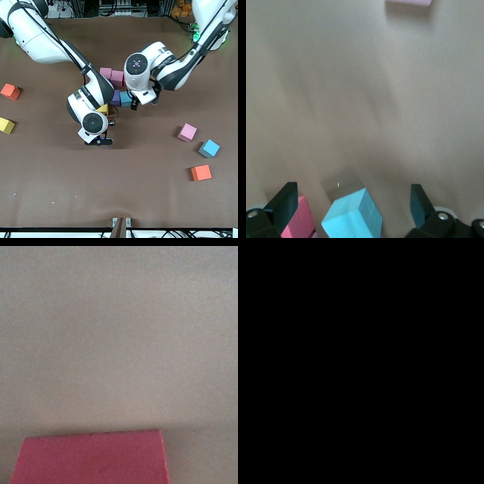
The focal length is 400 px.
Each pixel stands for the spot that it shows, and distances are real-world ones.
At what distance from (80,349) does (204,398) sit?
5.5 cm

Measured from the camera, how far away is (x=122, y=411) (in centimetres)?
16.4

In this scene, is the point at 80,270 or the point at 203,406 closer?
the point at 80,270

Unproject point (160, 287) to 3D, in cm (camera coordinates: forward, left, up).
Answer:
(14.4, -1.5, 2.8)

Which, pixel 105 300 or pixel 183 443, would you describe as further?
pixel 183 443

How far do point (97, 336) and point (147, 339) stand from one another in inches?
0.75

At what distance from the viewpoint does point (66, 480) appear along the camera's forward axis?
145 millimetres

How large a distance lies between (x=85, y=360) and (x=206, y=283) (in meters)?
0.05

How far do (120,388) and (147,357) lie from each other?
17mm

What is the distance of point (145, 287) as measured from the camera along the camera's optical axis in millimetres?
144

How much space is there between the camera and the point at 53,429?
16.7cm

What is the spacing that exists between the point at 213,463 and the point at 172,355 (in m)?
0.06

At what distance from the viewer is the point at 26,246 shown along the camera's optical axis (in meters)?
0.14

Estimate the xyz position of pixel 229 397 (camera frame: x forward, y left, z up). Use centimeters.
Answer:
(16.3, -4.5, -1.4)

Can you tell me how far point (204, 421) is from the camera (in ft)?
0.55

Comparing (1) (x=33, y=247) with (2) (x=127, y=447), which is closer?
(1) (x=33, y=247)

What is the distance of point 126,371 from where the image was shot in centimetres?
15.7

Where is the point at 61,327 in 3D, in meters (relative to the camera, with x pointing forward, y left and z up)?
(0.149, 0.021, 0.014)

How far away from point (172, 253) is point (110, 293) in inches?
1.01

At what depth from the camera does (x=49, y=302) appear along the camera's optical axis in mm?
145

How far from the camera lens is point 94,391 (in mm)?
160
